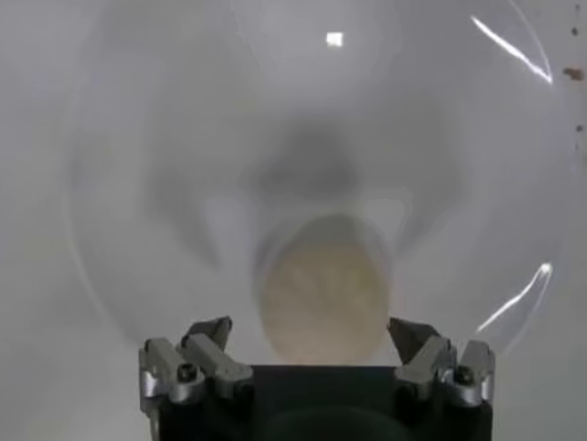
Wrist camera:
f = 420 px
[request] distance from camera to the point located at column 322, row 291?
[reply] The point located at column 322, row 291 appears at a camera distance of 10.7 in.
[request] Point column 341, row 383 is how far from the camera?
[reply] Seen from the camera, point column 341, row 383 lies at a depth of 6.1 in.
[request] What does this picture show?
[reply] The picture shows a two-fingered robotic gripper positioned around a blurry, rounded, beige object over a glossy, pale round dish.
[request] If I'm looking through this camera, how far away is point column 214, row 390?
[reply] The camera depth at point column 214, row 390 is 5.9 in.
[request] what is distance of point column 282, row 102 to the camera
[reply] The camera's distance to point column 282, row 102 comes out to 10.6 in.
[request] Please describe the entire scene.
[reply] A gripper with two grey metal fingers and a black body is seen at the bottom of the view, above a large, shiny, pale round dish. A blurry, rounded, beige object lies between the fingers. Bright reflections and soft shadows appear on the dish, and a few brown specks are visible near the upper right edge.
